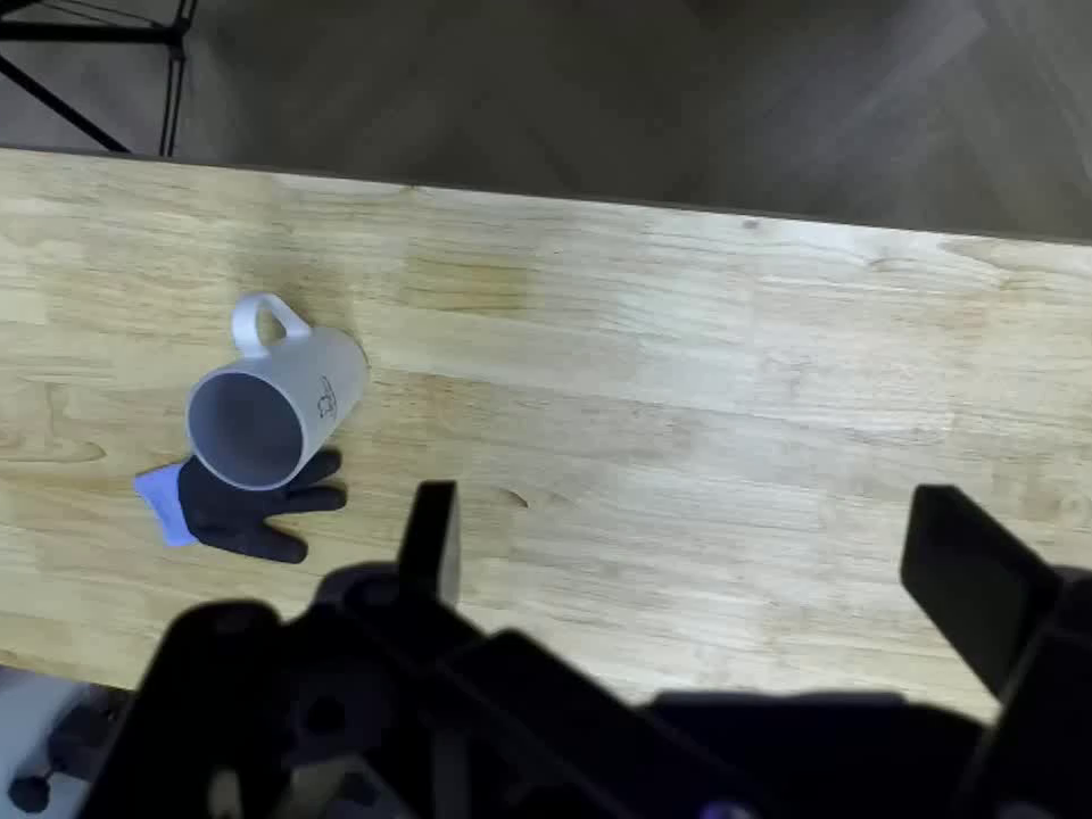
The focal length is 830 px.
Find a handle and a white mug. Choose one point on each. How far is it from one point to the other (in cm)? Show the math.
Handle: at (250, 345), depth ≈ 53.3 cm
White mug: at (261, 433), depth ≈ 60.2 cm
Offset in the image plane ≈ 6.1 cm
Depth offset = 60.2 - 53.3 = 6.9 cm
Distance = √(offset in the image plane² + depth offset²) = √(6.1² + 6.9²) = 9.2 cm
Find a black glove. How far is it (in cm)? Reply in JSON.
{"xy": [225, 510], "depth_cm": 70.1}
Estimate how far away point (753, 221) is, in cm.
54.3
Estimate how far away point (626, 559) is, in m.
0.660
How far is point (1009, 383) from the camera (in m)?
0.551
